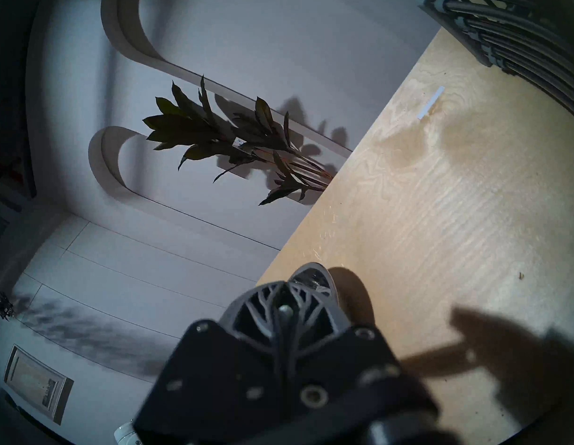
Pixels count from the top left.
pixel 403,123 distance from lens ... 10.8 in
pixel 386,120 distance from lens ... 12.4 in
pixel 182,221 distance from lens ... 86.1 in
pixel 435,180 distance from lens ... 7.7 in
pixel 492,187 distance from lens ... 5.5 in
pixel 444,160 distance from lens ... 7.6 in
